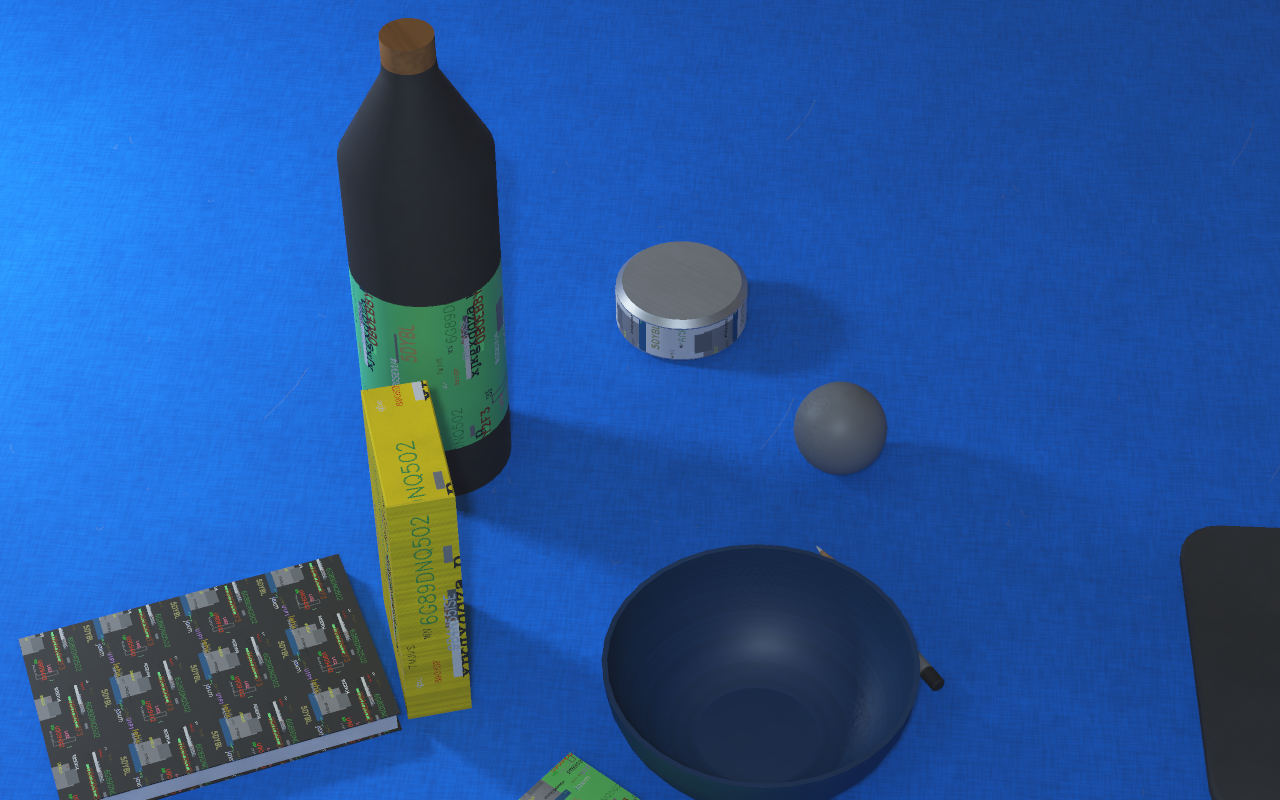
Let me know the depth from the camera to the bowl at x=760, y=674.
~1.43 m.
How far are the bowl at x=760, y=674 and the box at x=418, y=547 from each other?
~0.23 m.
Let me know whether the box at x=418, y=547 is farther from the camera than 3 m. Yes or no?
No.
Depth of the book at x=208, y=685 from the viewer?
~1.42 m.
